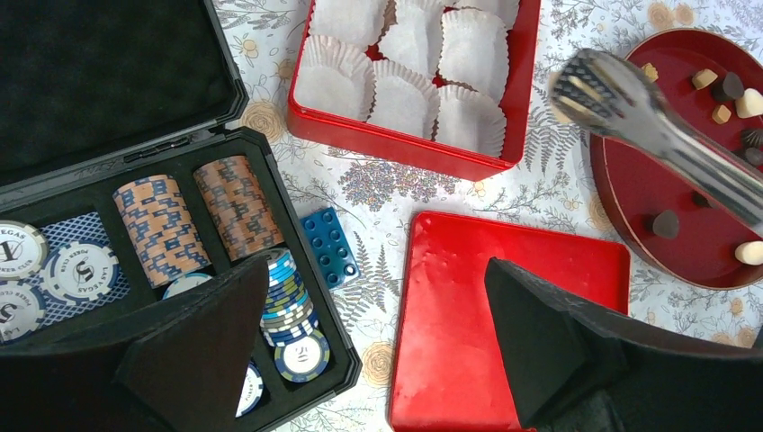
Query: Please say distance from gripper finger tip until the blue brick. (Unit: inches)
Result: 7.0 inches
Query: Lateral offset direction of the chocolate relative to the TCP: left or right?
Result: right
Query: How far does the hand have to reach forward to get level with the chocolate? (Unit: inches)
Result: 7.2 inches
